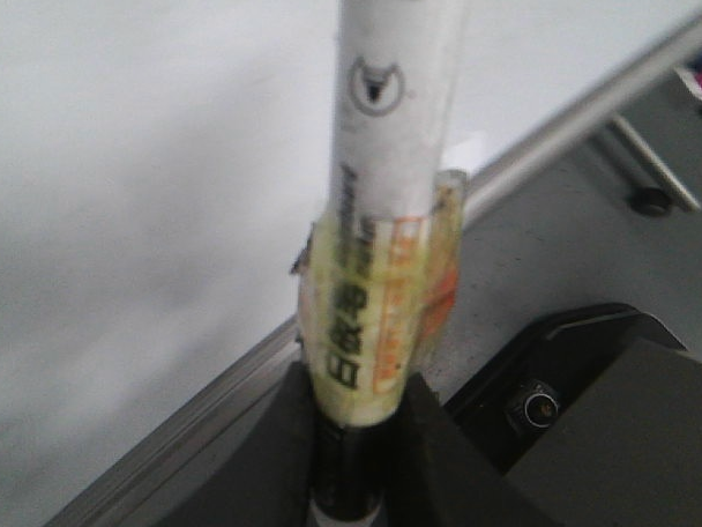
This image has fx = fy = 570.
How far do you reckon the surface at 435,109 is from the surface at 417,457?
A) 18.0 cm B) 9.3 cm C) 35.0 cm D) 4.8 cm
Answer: D
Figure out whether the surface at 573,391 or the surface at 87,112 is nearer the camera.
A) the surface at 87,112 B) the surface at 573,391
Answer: A
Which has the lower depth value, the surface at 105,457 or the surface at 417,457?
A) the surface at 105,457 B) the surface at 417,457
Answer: B
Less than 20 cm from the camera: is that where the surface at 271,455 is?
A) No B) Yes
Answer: B
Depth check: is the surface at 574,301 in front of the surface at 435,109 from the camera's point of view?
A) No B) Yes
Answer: A
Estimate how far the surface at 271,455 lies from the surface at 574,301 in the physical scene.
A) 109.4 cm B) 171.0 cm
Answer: A
